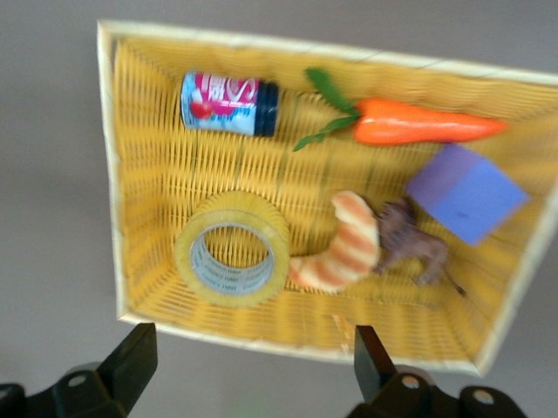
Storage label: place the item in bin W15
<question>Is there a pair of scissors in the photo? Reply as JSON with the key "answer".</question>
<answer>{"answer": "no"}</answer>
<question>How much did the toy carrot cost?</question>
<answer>Can't tell from the photo</answer>
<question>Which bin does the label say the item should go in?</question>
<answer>Bin W15</answer>
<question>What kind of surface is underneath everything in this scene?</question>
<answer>A plain grey surface</answer>
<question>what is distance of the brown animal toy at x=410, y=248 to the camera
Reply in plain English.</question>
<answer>Approximately 13.1 inches.</answer>
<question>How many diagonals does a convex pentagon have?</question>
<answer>A convex pentagon has five diagonals.</answer>
